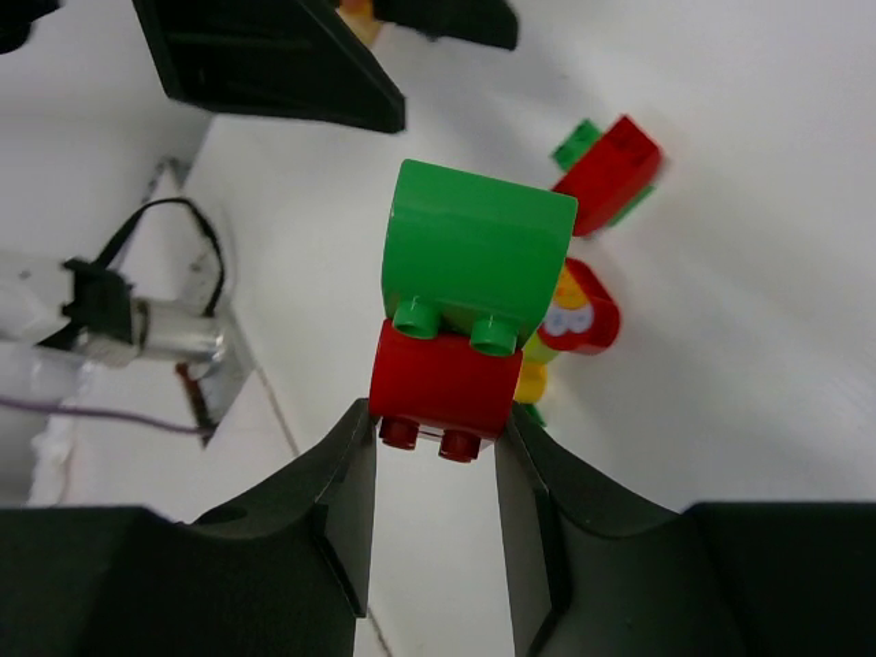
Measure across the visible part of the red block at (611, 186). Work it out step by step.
Actual span ≈ 3.5 cm
Opposite edges: (583, 158), (627, 202)
Apparent span = √((627 - 583)² + (202 - 158)²) = 62 px
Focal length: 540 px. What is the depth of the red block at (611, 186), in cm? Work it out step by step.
Depth = focal length × actual span / apparent span = 540 × 3.5 / 62 = 30.5 cm
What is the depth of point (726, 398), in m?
0.263
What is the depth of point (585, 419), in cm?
31.1
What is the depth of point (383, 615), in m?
0.394
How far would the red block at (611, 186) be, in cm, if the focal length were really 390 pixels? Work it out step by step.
Depth = focal length × actual span / apparent span = 390 × 3.5 / 62 = 22.0 cm
